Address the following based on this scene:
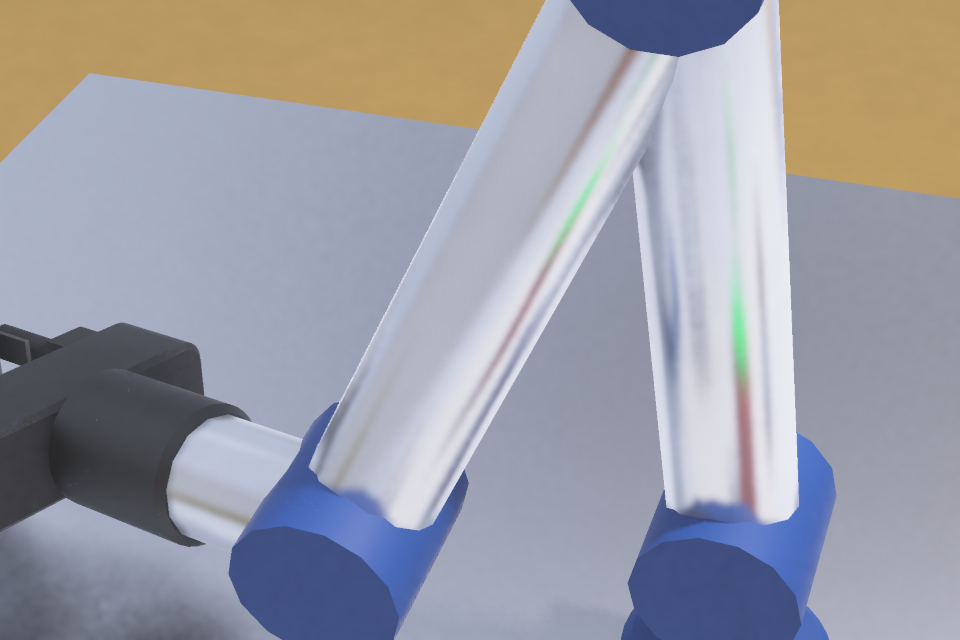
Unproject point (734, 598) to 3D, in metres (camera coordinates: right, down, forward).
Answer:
(0.092, 0.101, 0.623)

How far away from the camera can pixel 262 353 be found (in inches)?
35.56

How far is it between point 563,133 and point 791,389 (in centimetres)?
14.3

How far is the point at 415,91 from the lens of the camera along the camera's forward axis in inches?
112.08

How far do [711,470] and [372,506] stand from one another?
120 mm

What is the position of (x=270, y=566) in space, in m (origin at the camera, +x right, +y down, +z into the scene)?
(-0.073, 0.085, 0.595)

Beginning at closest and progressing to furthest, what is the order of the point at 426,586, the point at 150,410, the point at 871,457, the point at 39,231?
the point at 150,410 → the point at 426,586 → the point at 871,457 → the point at 39,231

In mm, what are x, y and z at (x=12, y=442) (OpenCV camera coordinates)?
(-180, 47, 662)

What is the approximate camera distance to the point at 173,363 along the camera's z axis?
0.724m

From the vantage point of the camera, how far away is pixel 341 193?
1.021m

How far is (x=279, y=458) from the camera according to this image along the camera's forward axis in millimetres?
623

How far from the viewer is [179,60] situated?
2957 millimetres

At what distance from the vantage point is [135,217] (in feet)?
3.308

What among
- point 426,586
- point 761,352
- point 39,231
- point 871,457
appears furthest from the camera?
point 39,231

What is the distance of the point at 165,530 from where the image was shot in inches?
25.55

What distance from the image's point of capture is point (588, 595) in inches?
29.92

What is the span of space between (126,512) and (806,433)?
1.139 ft

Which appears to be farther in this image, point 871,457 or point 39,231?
point 39,231

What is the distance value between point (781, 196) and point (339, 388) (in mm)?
375

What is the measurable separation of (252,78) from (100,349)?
7.300 feet

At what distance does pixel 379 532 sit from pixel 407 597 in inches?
1.03

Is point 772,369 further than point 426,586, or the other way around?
point 426,586
